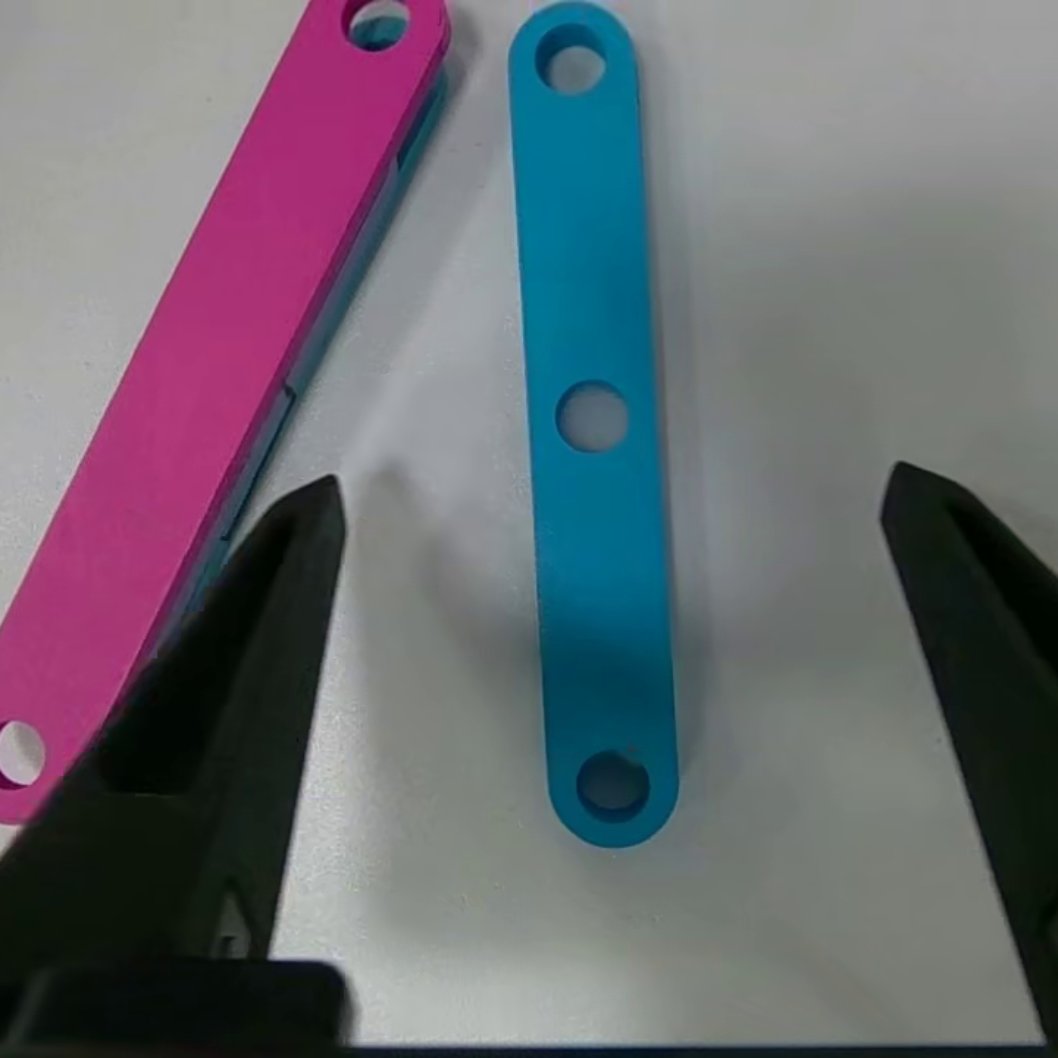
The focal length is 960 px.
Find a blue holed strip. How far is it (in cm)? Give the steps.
Position in the image: (601, 531)
Endpoints: (529, 428), (659, 421)
Span in the image = sqrt((659 - 529)**2 + (428 - 421)**2) = 130 px
Real span ~ 1.8 cm
Distance from the camera = focal length * real span / span in the image = 960 * 1.8 / 130 = 13.3 cm
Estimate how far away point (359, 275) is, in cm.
14.2
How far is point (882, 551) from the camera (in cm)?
13.5
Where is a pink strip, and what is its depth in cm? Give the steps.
Position in the image: (321, 141)
Endpoints: (128, 366), (256, 429)
Span in the image = sqrt((256 - 128)**2 + (429 - 366)**2) = 143 px
Real span ~ 2.0 cm
Distance from the camera = focal length * real span / span in the image = 960 * 2.0 / 143 = 13.4 cm
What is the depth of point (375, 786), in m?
0.138
